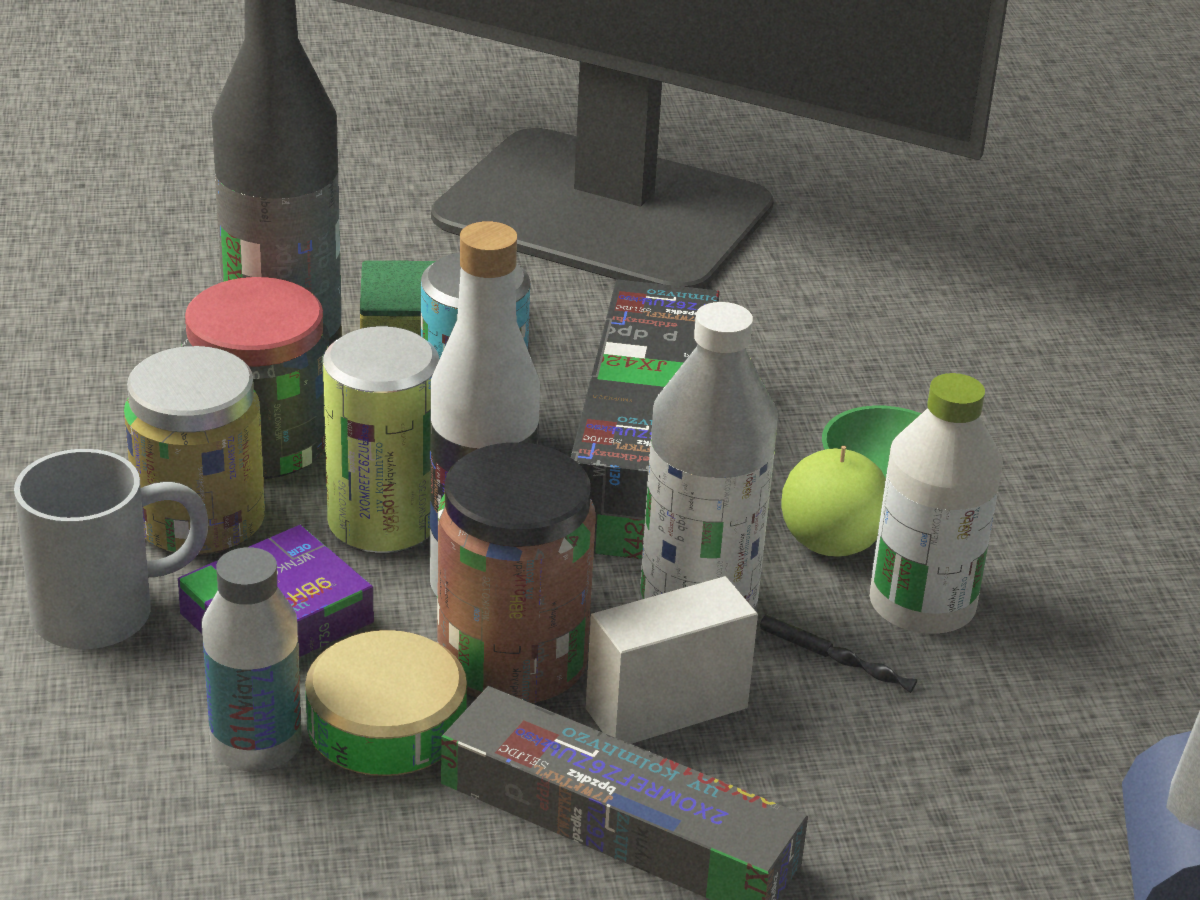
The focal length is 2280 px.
> What's the distance from my viewpoint to the surface at x=226, y=452, in feet? Roughly is fine. Tell me briefly.
Seen from the camera, the surface at x=226, y=452 lies at a depth of 4 feet.
> Quick one: depth of the surface at x=402, y=254, in feet? Roughly is fine. Tell me briefly.
The estimated depth of the surface at x=402, y=254 from the camera is 5 feet.
> Is the can @ x=383, y=702 nearer than 3 feet to the camera or not?
No
> Is distance camera to the bottle @ x=710, y=464 smaller than 2 feet?
No
> Quick one: depth of the jar @ x=197, y=443, in feet? Roughly is fine. Tell me briefly.
The distance from the camera to the jar @ x=197, y=443 is 4 feet.
